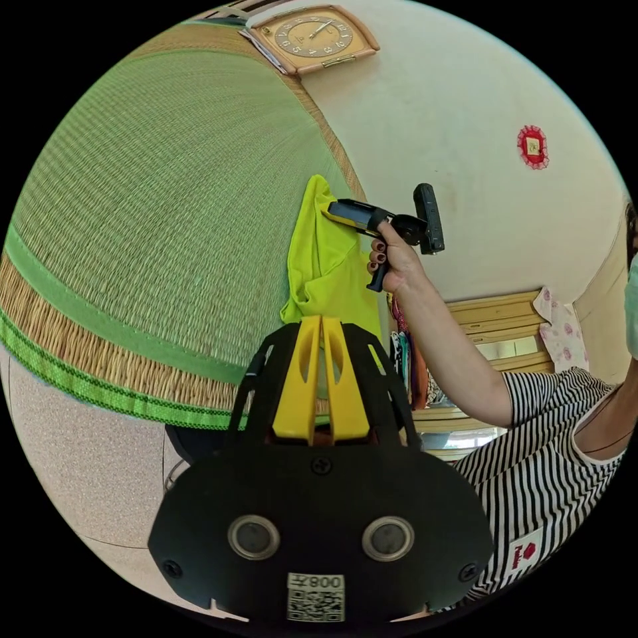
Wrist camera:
Prompt: The spot at (269, 477) — depth in centimetres?
Response: around 4 centimetres

Prompt: Is the spot at (292, 237) less than 20 centimetres from the camera?
Response: nope

Prompt: How far does the spot at (216, 233) lie from the point of view of this shot in centimetres?
Response: around 16 centimetres

Prompt: the depth at the spot at (175, 234) in centimetres?
Response: around 13 centimetres

Prompt: distance camera the spot at (270, 312)
Use centimetres.
Response: around 23 centimetres

Prompt: how far away is the spot at (451, 245) from the camera in this shot
Use centimetres.
Response: around 121 centimetres

